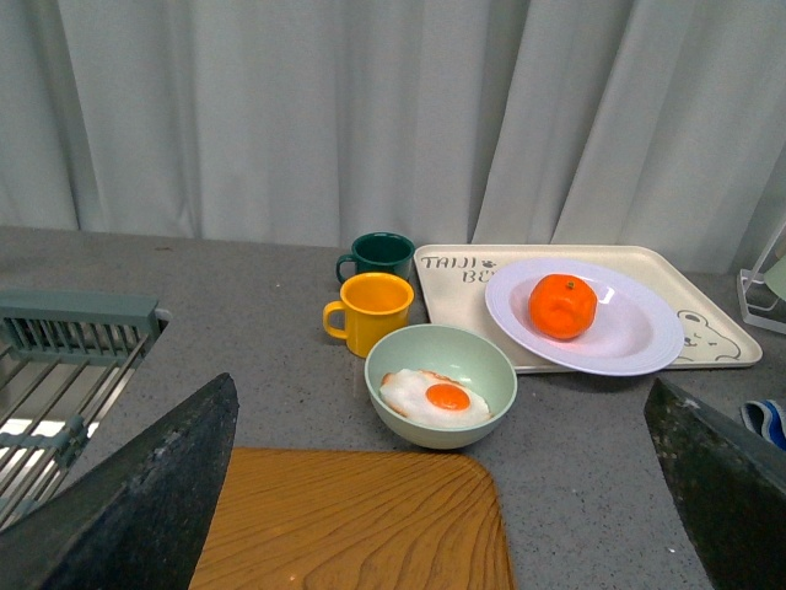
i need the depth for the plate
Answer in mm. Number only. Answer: 579
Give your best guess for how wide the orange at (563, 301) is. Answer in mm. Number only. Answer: 73
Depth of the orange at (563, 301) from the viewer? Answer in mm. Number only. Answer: 542
